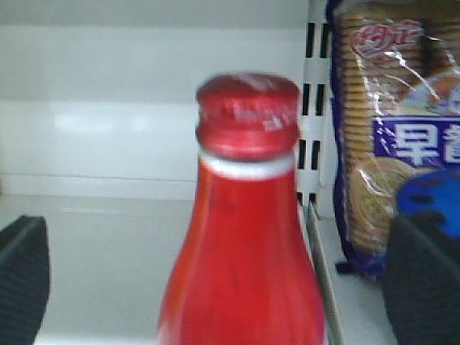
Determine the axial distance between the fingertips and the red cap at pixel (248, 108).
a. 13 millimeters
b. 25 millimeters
b. 25 millimeters
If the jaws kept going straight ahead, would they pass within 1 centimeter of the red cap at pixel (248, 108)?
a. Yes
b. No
b. No
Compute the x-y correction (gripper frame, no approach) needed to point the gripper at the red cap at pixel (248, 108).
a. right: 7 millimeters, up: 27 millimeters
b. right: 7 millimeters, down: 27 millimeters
a. right: 7 millimeters, up: 27 millimeters
